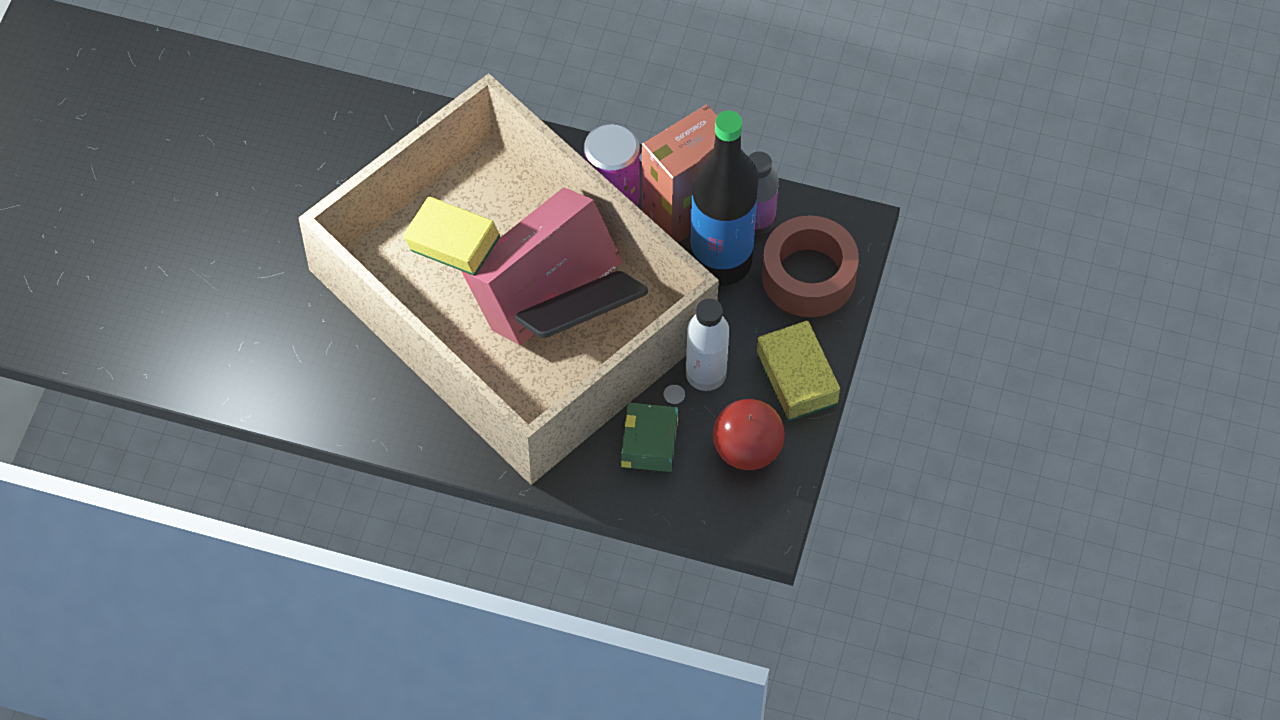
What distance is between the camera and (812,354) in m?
3.25

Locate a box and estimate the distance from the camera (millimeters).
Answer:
(649,437), 3202 millimeters

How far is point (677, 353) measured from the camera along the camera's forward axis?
3.27 metres

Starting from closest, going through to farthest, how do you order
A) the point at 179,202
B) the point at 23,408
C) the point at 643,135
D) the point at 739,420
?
the point at 739,420, the point at 179,202, the point at 23,408, the point at 643,135

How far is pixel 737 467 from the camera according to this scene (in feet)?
10.48

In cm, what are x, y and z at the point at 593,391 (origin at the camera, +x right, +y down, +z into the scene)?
(-5.3, 3.6, 315.7)

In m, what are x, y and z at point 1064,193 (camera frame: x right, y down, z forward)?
(0.646, -0.254, 4.200)

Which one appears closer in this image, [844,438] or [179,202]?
[179,202]

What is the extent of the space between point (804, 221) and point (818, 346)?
16.9cm

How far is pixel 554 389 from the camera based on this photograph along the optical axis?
327.0 cm

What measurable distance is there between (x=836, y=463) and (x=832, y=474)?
0.062 feet

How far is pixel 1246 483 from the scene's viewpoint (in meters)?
3.96

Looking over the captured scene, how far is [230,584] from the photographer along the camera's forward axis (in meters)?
3.14

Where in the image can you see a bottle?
[707, 346]

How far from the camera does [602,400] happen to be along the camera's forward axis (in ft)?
10.49

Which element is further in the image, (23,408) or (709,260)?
(23,408)

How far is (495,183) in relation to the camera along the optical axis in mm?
3408

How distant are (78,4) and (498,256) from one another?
1403 mm

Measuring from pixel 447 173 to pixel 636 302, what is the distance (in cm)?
29.8
